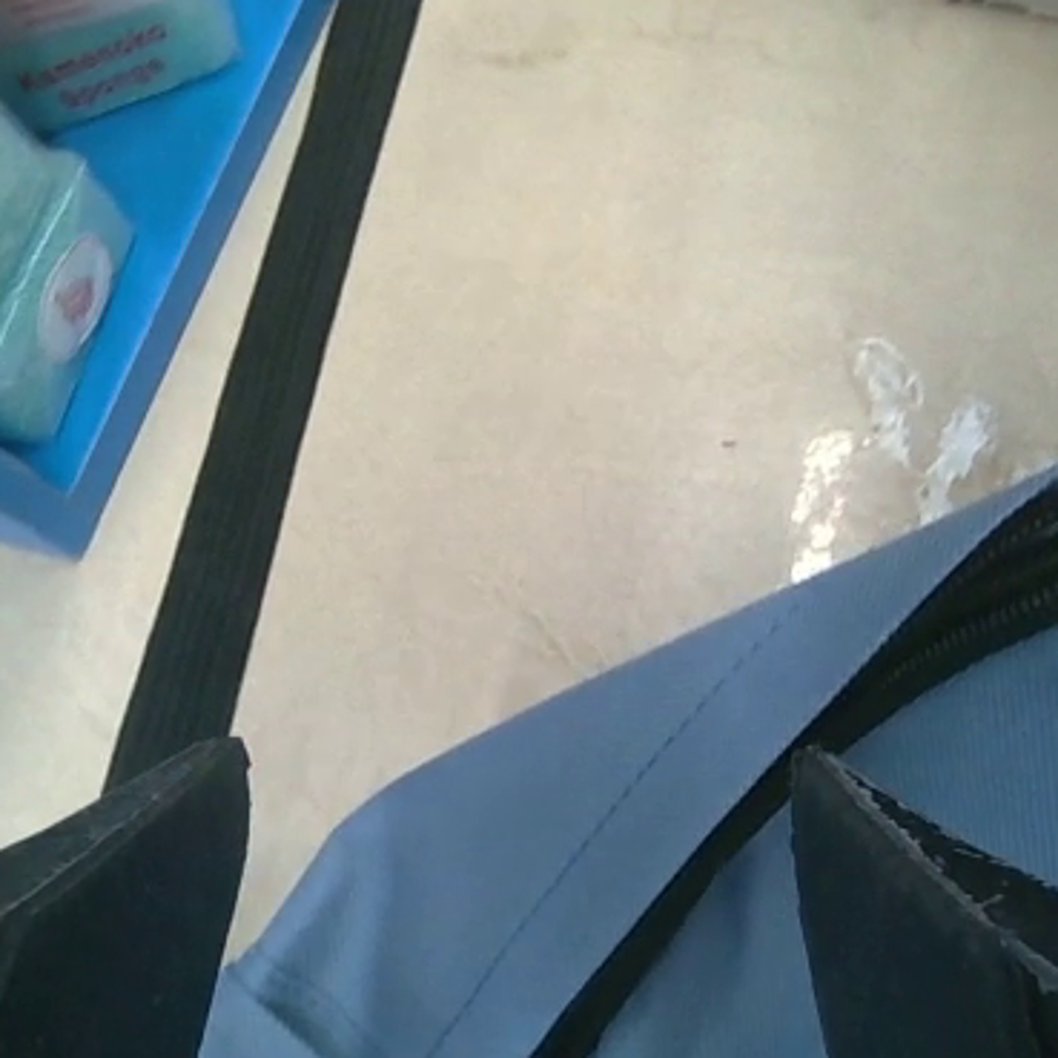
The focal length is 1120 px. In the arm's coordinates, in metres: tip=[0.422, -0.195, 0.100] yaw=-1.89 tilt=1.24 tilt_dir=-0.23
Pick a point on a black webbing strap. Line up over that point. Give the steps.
Black webbing strap: pixel (199, 643)
Going straight down, the gripper lands at: (579, 838)
Offset right in the image ~ -0.105 m
Offset up in the image ~ 0.058 m
Image right, in the arm's axes = (cos(yaw), sin(yaw)) = (cos(-1.89), sin(-1.89)) = (-0.314, -0.949)
Image up, in the arm's axes = (-sin(yaw), cos(yaw)) = (0.949, -0.314)
Move = offset right * image right + offset up * image up = -0.105 * (-0.314, -0.949) + 0.058 * (0.949, -0.314) = (0.088, 0.081) m
Target = tip + move = (0.422, -0.195) + (0.088, 0.081) = (0.510, -0.114) m
Length of the move = sqrt(0.088**2 + 0.081**2) = 0.120 m
Lined up already (within 0.02 m)? 0.120 >= 0.02, so no
